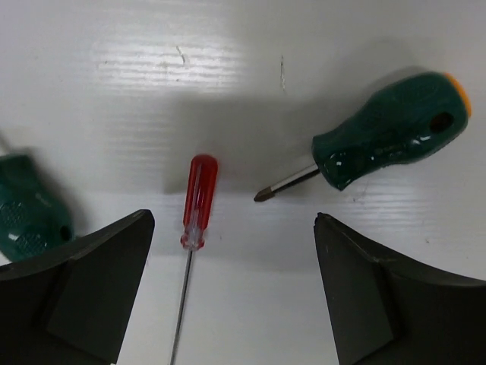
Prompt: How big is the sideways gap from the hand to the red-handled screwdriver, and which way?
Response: left 14 millimetres

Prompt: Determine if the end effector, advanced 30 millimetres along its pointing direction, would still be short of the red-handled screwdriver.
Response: no

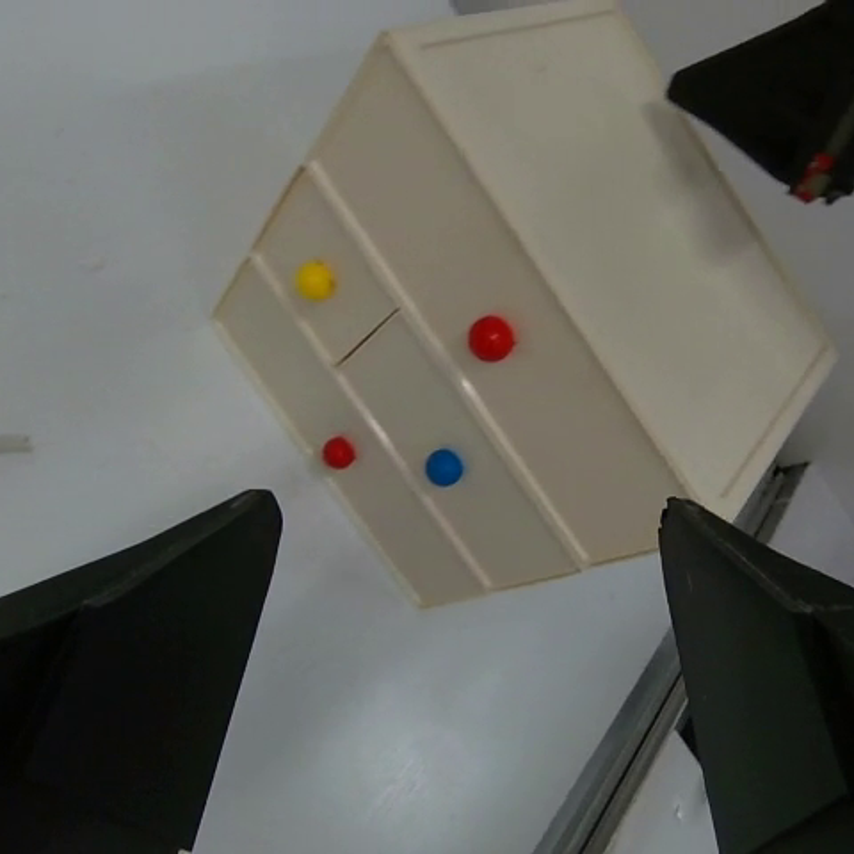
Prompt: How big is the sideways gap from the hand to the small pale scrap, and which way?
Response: left 238 millimetres

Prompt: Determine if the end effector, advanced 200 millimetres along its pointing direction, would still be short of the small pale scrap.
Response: no

